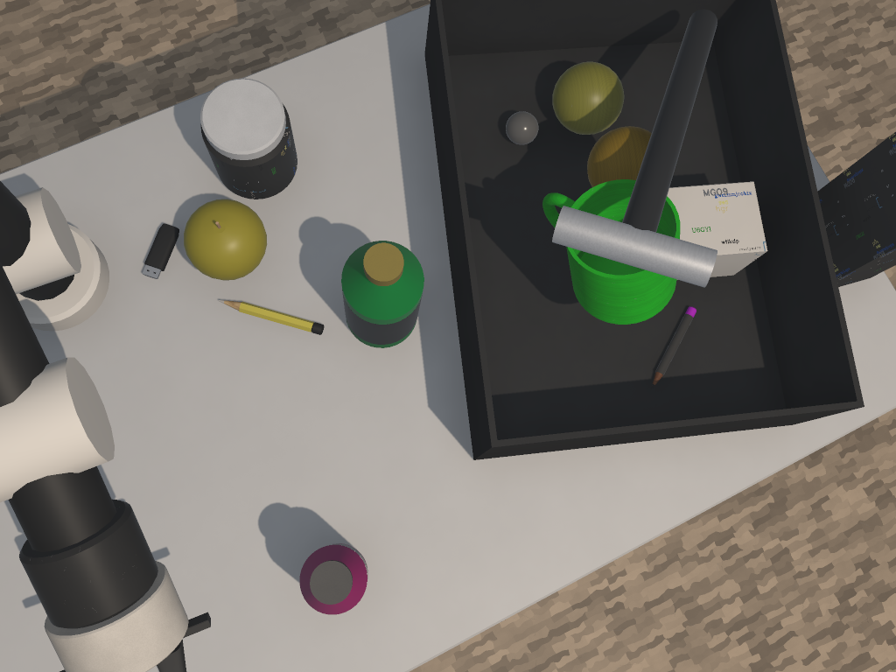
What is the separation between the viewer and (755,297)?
2.701 feet

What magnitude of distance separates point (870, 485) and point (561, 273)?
1088 mm

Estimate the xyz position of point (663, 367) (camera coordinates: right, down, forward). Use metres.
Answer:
(0.197, 0.029, 0.791)

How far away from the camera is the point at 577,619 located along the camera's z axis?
150.1 cm

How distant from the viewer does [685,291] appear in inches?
32.22

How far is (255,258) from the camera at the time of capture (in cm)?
75.0

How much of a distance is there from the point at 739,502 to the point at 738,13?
0.998m

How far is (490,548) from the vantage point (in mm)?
754

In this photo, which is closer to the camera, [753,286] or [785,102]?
[785,102]

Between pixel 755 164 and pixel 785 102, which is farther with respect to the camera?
pixel 755 164

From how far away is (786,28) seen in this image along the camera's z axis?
70.80 inches

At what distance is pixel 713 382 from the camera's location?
801 mm

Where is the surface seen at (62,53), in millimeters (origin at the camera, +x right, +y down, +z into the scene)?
(-735, -538, 1650)

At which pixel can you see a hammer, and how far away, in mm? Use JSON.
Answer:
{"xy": [654, 181], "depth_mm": 629}

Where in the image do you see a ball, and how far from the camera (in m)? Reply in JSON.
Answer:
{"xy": [588, 98], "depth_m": 0.786}

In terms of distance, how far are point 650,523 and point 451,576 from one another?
18.4 cm

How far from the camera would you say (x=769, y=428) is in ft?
2.621

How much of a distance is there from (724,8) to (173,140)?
1.760 feet

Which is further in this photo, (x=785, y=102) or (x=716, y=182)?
(x=716, y=182)
